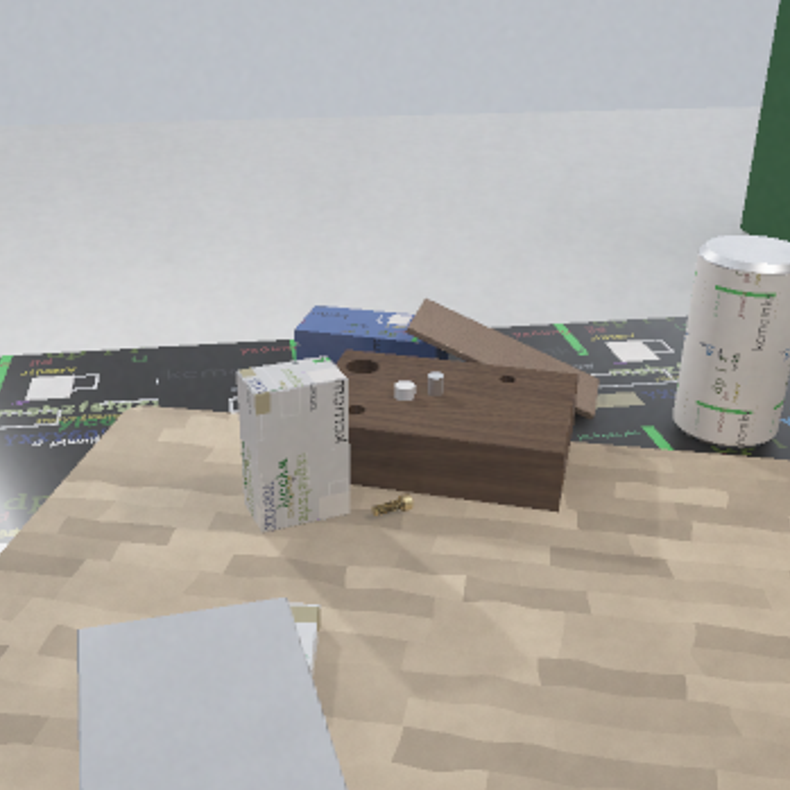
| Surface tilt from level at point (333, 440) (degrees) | 90 degrees |
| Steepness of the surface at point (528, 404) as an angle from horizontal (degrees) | 0 degrees |
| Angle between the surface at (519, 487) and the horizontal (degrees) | 90 degrees |
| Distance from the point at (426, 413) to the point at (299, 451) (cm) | 9 centimetres |
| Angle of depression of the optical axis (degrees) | 26 degrees |
